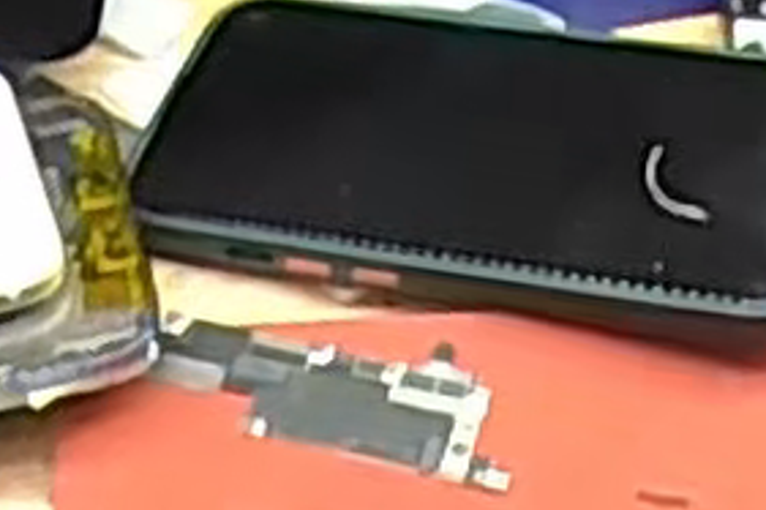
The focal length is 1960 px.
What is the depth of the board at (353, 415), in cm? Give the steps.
Edges: (160, 344), (485, 422)
Real size ≈ 6.4 cm
Size in pixels = √((485 − 160)² + (422 − 344)²) = 334 px
Distance = focal length × real size / size in pixels = 1960 × 6.4 / 334 = 37.6 cm
